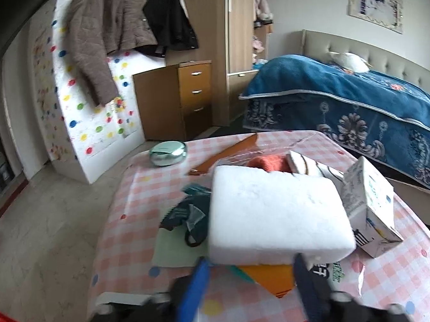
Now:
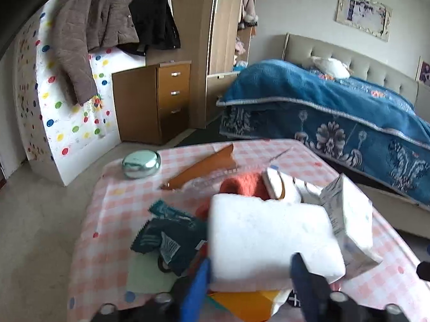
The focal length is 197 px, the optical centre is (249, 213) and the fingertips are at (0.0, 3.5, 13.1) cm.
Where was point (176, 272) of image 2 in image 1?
[202, 246]
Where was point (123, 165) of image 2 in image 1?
[151, 154]
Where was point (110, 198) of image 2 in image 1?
[138, 184]
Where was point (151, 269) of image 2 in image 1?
[177, 245]
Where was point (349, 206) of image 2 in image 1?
[370, 184]
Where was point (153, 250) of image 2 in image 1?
[180, 223]
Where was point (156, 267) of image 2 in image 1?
[182, 242]
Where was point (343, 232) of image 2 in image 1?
[365, 205]
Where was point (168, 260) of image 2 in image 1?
[194, 234]
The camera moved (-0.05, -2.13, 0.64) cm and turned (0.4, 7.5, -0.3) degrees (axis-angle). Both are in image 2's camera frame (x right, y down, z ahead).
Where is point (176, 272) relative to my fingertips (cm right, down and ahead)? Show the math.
Same point in image 1: (202, 246)
Lens distortion: too large to triangulate
Depth by eye ≈ 15.2 cm
Right of the camera ≈ -6.2 cm
Down from the camera ≈ 5.0 cm
From the fingertips = (right, down, depth) - fingertips = (-6.2, 5.0, 15.2) - (0.0, 3.5, 13.1) = (-6.2, 1.5, 2.1) cm
Between the fingers? no
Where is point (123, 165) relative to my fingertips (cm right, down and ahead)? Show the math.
Same point in image 1: (151, 154)
Lens distortion: significant, but it mostly cancels in the depth
With the camera's turn undone = (151, 154) rotated by (-0.4, -7.5, 0.3) degrees = (117, 150)
Shift in y = 150 - 165 = -15 px
Pixels from centre = 150 - 213 = -63 px
Depth = (focal length · move down - pixels from centre · move ahead) / shift = (197 · (-2.13) - (-63) · 0.64) / (-15) = (-419.61 - (-40.32)) / (-15) = -379.29 / (-15) = 25.3 cm
Right of the camera ≈ -19.6 cm
Down from the camera ≈ -7.4 cm
From the fingertips = (right, down, depth) - fingertips = (-19.6, -7.4, 25.3) - (0.0, 3.5, 13.1) = (-19.6, -10.9, 12.2) cm
Between the fingers? no
